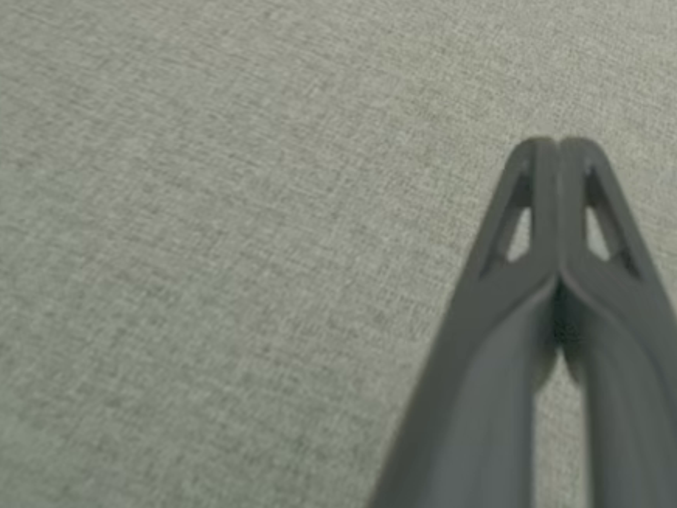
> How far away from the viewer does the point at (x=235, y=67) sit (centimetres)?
I'd estimate 22.1 centimetres.
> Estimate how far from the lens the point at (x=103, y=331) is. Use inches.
Roughly 6.9 inches from the viewpoint.
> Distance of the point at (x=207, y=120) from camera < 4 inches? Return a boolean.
false
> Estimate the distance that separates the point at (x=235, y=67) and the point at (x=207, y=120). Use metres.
The distance is about 0.021 metres.
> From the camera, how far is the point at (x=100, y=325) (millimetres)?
About 176 millimetres.
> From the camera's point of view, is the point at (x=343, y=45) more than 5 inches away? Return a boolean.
true
